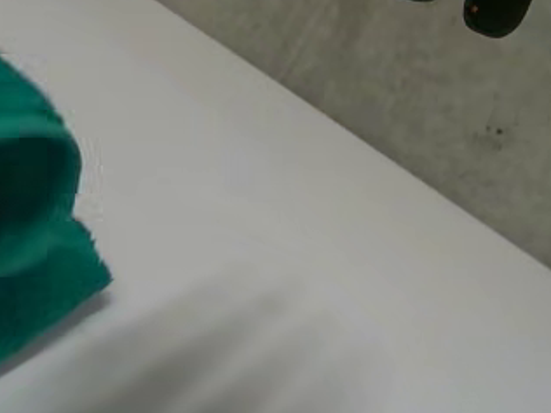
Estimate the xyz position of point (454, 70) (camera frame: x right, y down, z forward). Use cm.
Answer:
(16.1, -12.4, 64.0)

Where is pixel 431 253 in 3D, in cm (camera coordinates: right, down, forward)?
(11.6, 3.5, 53.2)

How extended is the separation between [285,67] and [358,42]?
0.268ft

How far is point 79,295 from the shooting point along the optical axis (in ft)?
0.975

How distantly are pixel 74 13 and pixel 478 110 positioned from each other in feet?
1.232

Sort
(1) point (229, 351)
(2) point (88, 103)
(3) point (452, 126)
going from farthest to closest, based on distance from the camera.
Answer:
1. (3) point (452, 126)
2. (2) point (88, 103)
3. (1) point (229, 351)

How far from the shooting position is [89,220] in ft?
1.158

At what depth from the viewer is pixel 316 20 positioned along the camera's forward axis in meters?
0.687

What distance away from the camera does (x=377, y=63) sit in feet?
2.196

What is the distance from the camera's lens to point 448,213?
632 millimetres

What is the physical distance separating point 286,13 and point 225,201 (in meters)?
0.326

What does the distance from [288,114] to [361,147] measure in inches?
3.07

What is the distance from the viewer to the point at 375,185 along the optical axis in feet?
1.966

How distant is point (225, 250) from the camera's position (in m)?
0.393

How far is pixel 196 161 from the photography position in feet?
1.543

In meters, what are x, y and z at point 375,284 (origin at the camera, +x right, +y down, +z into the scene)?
(0.063, 0.050, 0.447)

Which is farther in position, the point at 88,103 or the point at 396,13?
the point at 396,13

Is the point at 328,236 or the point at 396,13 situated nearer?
the point at 328,236

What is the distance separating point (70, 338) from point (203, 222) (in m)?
0.138

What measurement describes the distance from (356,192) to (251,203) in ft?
0.433

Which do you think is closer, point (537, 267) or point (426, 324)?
point (426, 324)

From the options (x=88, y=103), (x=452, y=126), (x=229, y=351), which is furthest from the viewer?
(x=452, y=126)

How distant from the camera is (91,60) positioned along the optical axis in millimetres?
528
